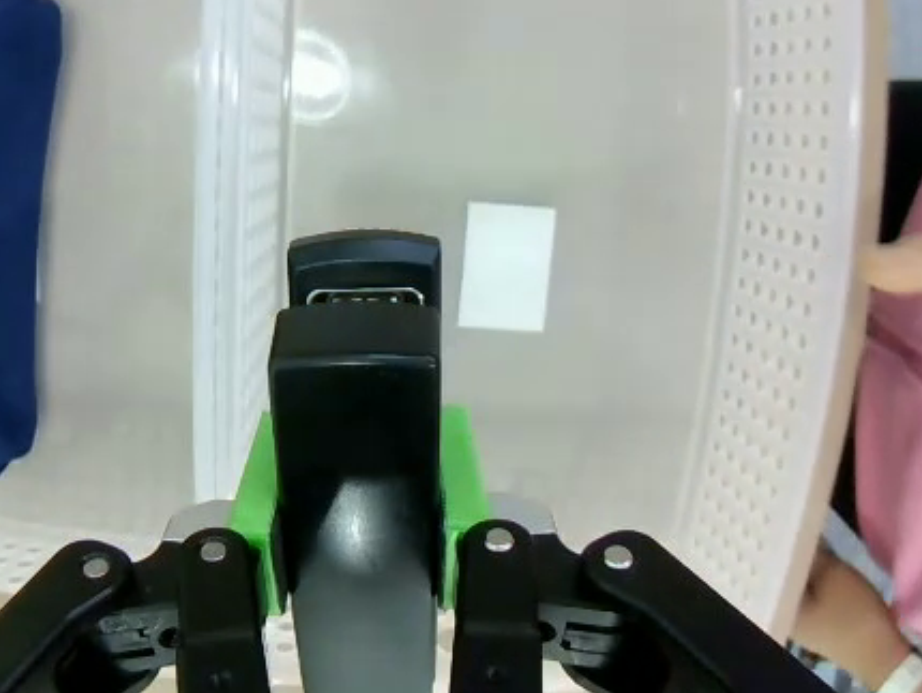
the small white label seen at (507, 264) grip opening: 3.5 centimetres
the small white label seen at (507, 264) length estimate: 4.9 centimetres
